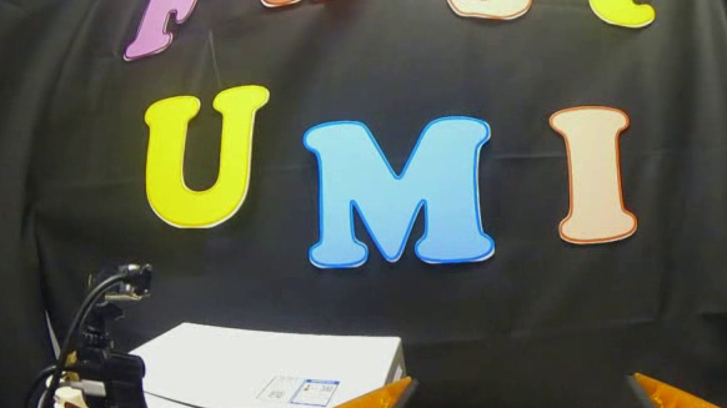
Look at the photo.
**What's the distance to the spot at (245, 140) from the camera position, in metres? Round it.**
0.79 metres.

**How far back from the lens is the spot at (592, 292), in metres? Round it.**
It's roughly 0.65 metres from the lens.

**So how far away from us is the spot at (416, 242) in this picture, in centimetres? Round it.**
About 72 centimetres.

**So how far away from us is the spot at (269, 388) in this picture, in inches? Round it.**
Somewhere near 17 inches.

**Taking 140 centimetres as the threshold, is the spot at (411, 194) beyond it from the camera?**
no

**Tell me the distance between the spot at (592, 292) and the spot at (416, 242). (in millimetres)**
They're about 357 millimetres apart.

